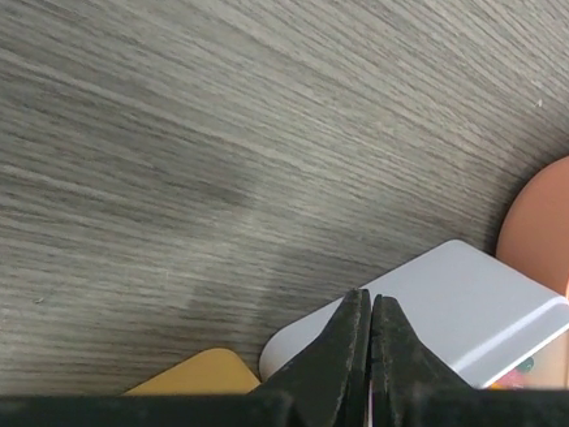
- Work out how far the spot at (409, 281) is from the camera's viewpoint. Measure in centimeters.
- 20.0 cm
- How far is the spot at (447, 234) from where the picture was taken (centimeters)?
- 21.8 cm
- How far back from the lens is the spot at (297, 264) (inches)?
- 7.4 in
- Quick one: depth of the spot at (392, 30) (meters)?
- 0.173 m
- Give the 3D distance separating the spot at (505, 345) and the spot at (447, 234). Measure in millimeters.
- 63 mm
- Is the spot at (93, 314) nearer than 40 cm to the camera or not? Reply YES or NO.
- YES
